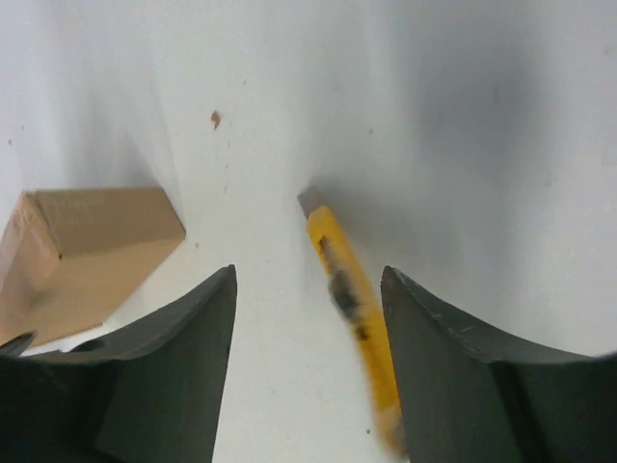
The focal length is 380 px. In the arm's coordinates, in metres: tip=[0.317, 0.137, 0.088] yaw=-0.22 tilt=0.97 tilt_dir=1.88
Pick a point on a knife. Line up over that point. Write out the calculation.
Knife: pixel (352, 309)
Going straight down, the gripper lands at: (386, 248)
Gap right in the image ≈ -0.010 m
Gap up in the image ≈ -0.032 m
Image right, in the arm's axes = (cos(yaw), sin(yaw)) = (cos(-0.22), sin(-0.22)) = (0.976, -0.218)
Image up, in the arm's axes = (-sin(yaw), cos(yaw)) = (0.218, 0.976)
Move = gap right × image right + gap up × image up = -0.010 × (0.976, -0.218) + (-0.032) × (0.218, 0.976) = (-0.017, -0.029) m
New position = tip + move = (0.317, 0.137) + (-0.017, -0.029) = (0.300, 0.108) m
Distance to move = √((-0.017)² + (-0.029)²) = 0.034 m
Lined up before the move (within 0.02 m)? 0.034 ≥ 0.02, so no
